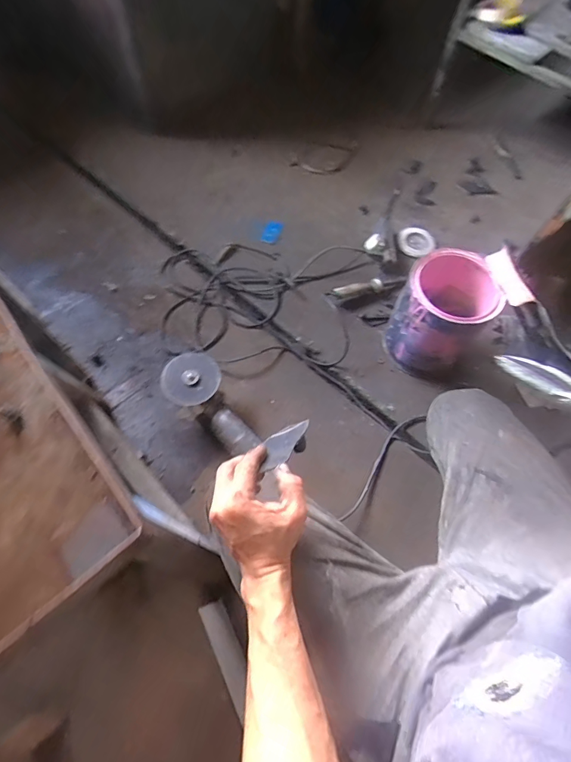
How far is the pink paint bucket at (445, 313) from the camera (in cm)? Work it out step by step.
Edges: (483, 259), (393, 360)
True size ≈ 26.2 cm
Size in pixels = sqrt((483 - 393)^2 + (360 - 259)^2) = 135 px
Focal length ≈ 410 px
Distance from the camera = focal length * true size / size in pixels = 410 * 26.2 / 135 = 79.6 cm
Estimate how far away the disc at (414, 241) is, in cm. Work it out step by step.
Edges: (397, 243), (435, 243)
True size ≈ 9.5 cm
Size in pixels = 435 - 397 = 38 px
Distance from the camera = focal length * true size / size in pixels = 410 * 9.5 / 38 = 102.5 cm
